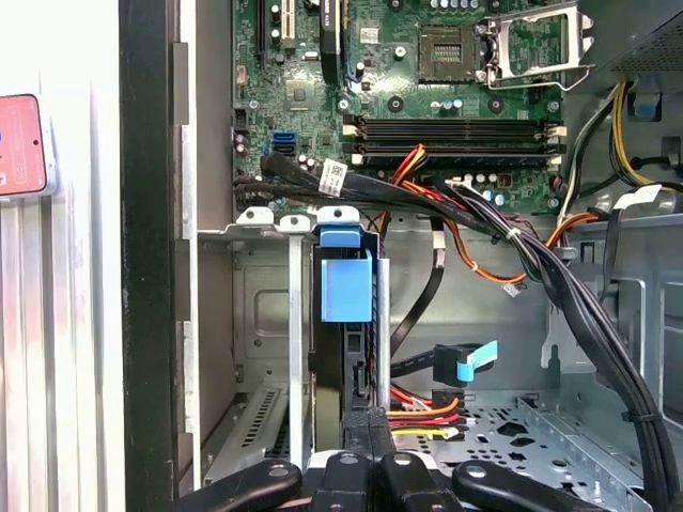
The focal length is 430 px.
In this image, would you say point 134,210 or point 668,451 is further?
point 668,451

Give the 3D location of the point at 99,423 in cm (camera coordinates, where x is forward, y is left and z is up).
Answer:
(33.3, 19.3, -13.4)

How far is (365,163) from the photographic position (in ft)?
0.999

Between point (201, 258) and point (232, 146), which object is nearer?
point (201, 258)

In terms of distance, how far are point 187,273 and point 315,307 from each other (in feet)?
0.176

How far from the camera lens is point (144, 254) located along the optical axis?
0.157 m

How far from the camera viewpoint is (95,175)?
329 mm

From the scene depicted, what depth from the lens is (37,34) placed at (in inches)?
12.81

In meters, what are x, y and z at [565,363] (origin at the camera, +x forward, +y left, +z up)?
(0.276, -0.147, -0.071)

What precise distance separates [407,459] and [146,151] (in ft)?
0.449

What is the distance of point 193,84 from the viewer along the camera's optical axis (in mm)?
164

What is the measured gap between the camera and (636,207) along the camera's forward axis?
0.795ft

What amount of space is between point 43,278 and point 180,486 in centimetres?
25.1

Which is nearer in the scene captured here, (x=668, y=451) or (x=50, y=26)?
(x=668, y=451)

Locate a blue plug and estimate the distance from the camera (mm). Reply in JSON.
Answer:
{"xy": [470, 361], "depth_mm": 154}

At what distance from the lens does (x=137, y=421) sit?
0.158 metres

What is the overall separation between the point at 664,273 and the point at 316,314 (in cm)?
18.3

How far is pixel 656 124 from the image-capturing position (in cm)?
32.8
